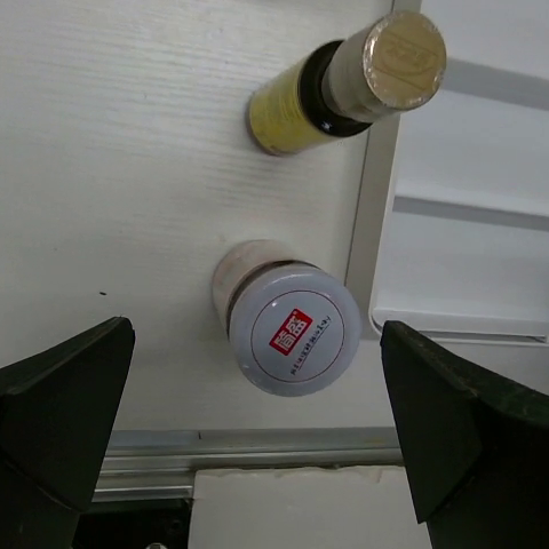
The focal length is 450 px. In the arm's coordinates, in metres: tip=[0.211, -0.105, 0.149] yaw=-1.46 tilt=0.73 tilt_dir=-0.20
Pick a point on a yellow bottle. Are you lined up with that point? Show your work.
Yellow bottle: pixel (353, 82)
Spot straight below the gripper: (206, 263)
Error right in the image ≈ 0.030 m
Error up in the image ≈ 0.076 m
Image right, in the arm's axes = (cos(yaw), sin(yaw)) = (cos(-1.46), sin(-1.46)) = (0.111, -0.994)
Image up, in the arm's axes = (-sin(yaw), cos(yaw)) = (0.994, 0.111)
Move = error right · image right + error up · image up = 0.030 · (0.111, -0.994) + 0.076 · (0.994, 0.111) = (0.079, -0.021) m
Target = tip + move = (0.211, -0.105) + (0.079, -0.021) = (0.290, -0.126) m
Length of the move = √(0.079² + (-0.021)²) = 0.082 m
Lined up (within 0.02 m)? 0.082 ≥ 0.02, so no
